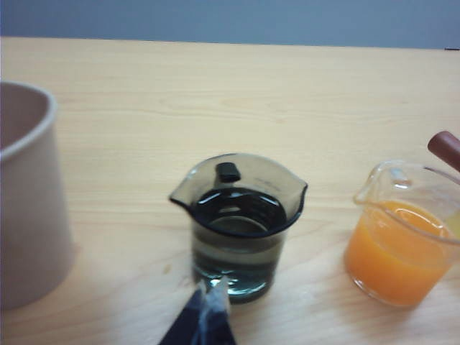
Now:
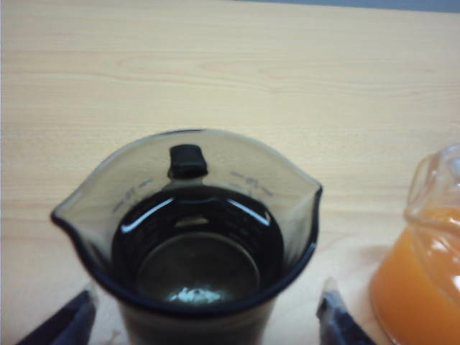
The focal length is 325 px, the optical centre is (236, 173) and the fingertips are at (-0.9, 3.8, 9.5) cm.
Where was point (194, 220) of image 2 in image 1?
[231, 208]
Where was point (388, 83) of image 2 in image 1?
[368, 113]
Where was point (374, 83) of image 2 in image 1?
[357, 113]
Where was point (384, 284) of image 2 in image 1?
[351, 250]
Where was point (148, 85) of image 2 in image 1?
[185, 118]
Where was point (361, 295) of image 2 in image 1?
[338, 259]
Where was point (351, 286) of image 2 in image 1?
[331, 253]
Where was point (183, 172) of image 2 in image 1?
[227, 179]
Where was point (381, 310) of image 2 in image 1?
[350, 266]
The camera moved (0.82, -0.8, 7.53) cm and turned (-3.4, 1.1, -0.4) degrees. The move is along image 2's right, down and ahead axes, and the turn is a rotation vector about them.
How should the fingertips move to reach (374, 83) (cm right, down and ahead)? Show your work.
In image 1: (357, 113)
Lens distortion: small
With the camera's turn undone = (357, 113) rotated by (3.4, -1.1, 0.4) degrees = (352, 94)
Parallax in x = 352 - 374 = -22 px
Pixels from centre = 352 - 236 = 116 px
Depth = (focal length * move right - pixels from centre * move ahead) / parallax = (325 * 0.82 - 116 * 7.53) / (-22) = (266.5 - 873.48) / (-22) = -606.98 / (-22) = 27.6 cm
Right of the camera = (x - centre x) * depth / focal length = (374 - 236) * 27.6 / 325 = 11.7 cm
Down from the camera = (y - centre y) * depth / focal length = (83 - 173) * 27.6 / 325 = -7.6 cm
From the fingertips = (right, down, depth) - fingertips = (11.7, -7.6, 27.6) - (-0.9, 3.8, 9.5) = (12.6, -11.4, 18.1) cm
Would the fingertips close on that exact spot? no
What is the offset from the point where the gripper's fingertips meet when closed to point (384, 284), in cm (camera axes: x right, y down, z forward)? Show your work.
In image 1: (351, 250)
Lens distortion: small
With the camera's turn undone = (351, 250) rotated by (3.4, -1.1, 0.4) degrees = (342, 230)
Parallax in y = 230 - 284 = -54 px
Pixels from centre = 230 - 173 = 57 px
Depth = (focal length * move down - pixels from centre * move ahead) / parallax = (325 * (-0.8) - 57 * 7.53) / (-54) = (-260 - 429.21) / (-54) = -689.21 / (-54) = 12.8 cm
Right of the camera = (x - centre x) * depth / focal length = (384 - 236) * 12.8 / 325 = 5.8 cm
Down from the camera = (y - centre y) * depth / focal length = (284 - 173) * 12.8 / 325 = 4.4 cm
From the fingertips = (right, down, depth) - fingertips = (5.8, 4.4, 12.8) - (-0.9, 3.8, 9.5) = (6.7, 0.6, 3.3) cm
Would the fingertips close on that exact spot? no
